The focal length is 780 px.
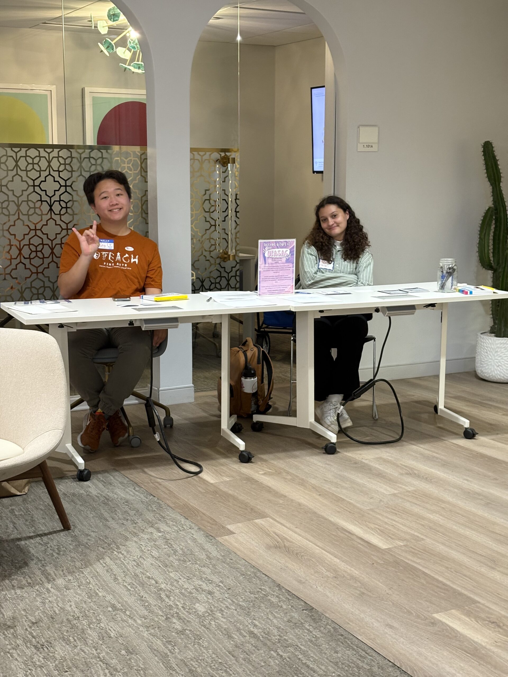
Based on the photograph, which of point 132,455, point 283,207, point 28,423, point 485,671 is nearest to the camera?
point 485,671

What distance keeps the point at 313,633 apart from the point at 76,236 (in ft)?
8.21

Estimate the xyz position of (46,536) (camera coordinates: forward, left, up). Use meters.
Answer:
(2.88, 0.77, -0.73)

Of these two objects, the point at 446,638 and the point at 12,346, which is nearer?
the point at 446,638

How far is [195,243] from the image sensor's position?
4891 mm

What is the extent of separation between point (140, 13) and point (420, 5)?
1.92 metres

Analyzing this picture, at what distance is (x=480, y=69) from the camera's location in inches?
211

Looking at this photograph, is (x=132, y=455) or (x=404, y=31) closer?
(x=132, y=455)

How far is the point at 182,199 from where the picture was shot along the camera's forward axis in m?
4.61

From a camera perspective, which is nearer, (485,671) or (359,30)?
(485,671)

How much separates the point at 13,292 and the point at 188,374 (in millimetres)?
1148

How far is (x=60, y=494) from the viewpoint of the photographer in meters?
3.31

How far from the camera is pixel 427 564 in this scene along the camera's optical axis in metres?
2.67

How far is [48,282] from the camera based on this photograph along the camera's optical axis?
4.54 metres

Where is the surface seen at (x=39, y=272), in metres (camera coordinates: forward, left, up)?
(4.50, 1.24, 0.38)

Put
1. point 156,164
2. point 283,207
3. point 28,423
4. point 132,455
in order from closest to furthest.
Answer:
point 28,423
point 132,455
point 156,164
point 283,207

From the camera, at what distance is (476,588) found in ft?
8.23

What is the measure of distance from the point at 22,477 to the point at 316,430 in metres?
1.59

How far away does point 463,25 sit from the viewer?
5246mm

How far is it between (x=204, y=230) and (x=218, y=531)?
2.44 metres

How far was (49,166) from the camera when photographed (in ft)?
14.6

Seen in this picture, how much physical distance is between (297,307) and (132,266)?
0.98m

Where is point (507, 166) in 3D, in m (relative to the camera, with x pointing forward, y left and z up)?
(5.60, -1.83, 1.24)
